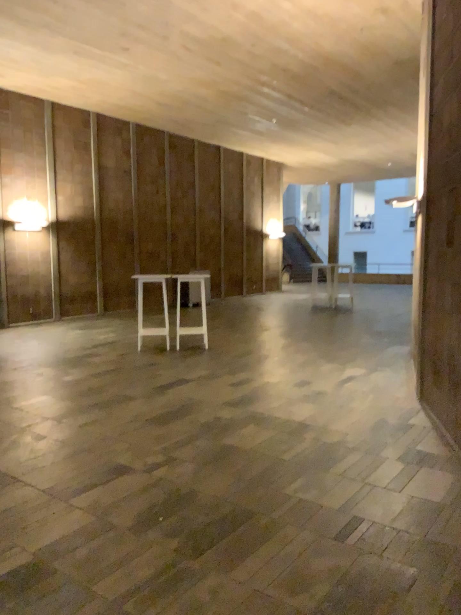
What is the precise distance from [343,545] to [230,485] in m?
0.91

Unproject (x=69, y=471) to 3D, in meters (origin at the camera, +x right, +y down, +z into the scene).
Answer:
(-1.14, 1.17, 3.64)

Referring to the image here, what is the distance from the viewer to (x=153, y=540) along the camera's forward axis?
2777mm

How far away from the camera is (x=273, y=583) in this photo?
242 centimetres

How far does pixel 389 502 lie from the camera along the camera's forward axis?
3.18m

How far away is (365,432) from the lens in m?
4.32

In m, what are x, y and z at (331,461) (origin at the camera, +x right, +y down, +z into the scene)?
(0.73, 1.14, 3.78)

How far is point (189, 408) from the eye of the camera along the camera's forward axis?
4984 mm

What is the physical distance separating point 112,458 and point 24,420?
133cm

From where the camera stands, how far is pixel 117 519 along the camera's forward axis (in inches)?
118

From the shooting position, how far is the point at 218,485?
11.2 ft

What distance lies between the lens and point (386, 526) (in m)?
2.91

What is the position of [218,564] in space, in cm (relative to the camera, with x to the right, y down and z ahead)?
(-6, 129, 257)

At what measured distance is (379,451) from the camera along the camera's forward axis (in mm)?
3934
